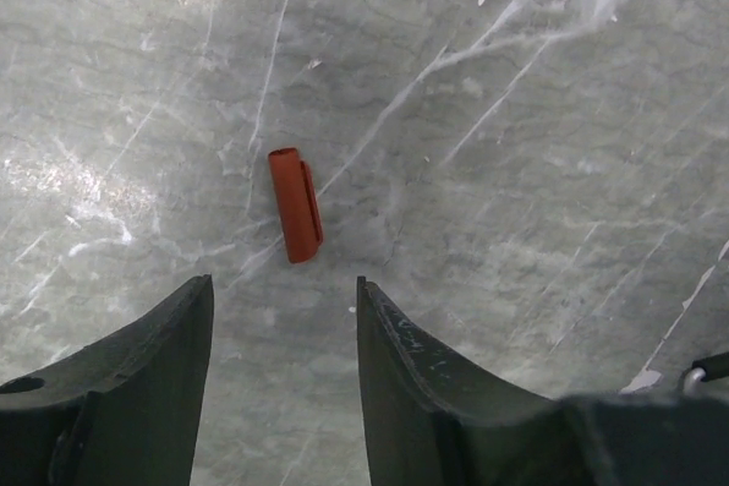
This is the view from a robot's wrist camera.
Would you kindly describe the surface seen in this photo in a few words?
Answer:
Grey with pale veins, slightly shiny
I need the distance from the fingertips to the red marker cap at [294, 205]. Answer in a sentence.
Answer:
The Euclidean distance from the gripper fingertips to the red marker cap at [294, 205] is 51 millimeters.
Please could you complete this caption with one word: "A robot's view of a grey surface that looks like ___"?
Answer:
Marble
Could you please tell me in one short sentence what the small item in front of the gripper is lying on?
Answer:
The small reddish-brown item is lying on a grey, marble-patterned surface.
